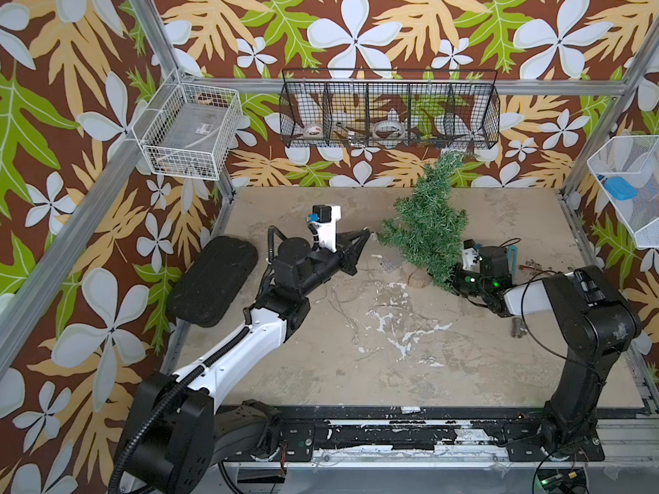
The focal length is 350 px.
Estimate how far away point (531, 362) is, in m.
0.87
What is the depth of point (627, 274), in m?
0.98
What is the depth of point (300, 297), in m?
0.64
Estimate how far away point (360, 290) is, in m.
0.99
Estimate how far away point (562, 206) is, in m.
1.23
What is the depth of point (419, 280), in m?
0.97
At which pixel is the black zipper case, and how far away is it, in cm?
(212, 260), 97.8 cm
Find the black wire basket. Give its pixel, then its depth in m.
(343, 108), 1.018 m
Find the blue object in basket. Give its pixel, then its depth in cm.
(616, 185), 87.9 cm
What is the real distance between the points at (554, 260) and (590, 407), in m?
0.52
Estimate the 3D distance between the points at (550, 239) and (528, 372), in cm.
43.9
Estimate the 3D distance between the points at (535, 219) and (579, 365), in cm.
68.1
